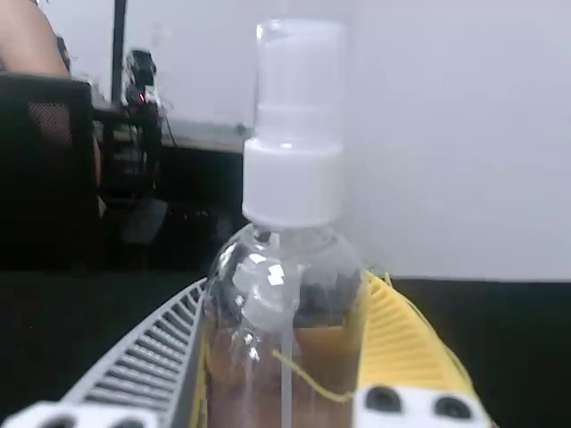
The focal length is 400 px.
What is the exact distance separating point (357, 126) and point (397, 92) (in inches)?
8.79

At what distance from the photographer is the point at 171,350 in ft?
0.30

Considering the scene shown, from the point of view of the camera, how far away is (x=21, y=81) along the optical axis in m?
0.50

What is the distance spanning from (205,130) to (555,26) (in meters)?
1.52

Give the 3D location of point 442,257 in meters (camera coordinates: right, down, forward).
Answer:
(0.444, 0.126, 1.076)

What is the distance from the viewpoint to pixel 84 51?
202.3 cm

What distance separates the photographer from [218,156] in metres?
1.77

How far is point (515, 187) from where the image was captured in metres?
0.89

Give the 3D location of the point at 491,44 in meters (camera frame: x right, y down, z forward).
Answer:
(0.515, -0.394, 0.969)

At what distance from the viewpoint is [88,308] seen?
1.233 feet

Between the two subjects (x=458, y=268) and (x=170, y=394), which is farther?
(x=458, y=268)

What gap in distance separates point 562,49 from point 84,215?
939mm

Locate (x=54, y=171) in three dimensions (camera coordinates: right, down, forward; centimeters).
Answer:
(-29.5, -5.1, 54.7)

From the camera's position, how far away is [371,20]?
1.39m

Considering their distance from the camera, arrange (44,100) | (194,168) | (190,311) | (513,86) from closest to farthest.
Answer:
(190,311) → (44,100) → (513,86) → (194,168)

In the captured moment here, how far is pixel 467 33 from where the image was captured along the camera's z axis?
1037 millimetres

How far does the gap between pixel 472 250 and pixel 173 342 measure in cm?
102.8

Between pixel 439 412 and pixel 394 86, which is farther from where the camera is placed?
pixel 394 86

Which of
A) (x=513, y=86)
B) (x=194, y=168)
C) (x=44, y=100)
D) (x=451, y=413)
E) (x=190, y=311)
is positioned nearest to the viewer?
(x=451, y=413)

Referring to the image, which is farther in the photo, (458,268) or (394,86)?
(394,86)

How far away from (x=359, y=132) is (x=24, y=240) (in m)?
1.15

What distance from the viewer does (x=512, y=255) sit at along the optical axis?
89.1 centimetres

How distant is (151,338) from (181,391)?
1.6 centimetres
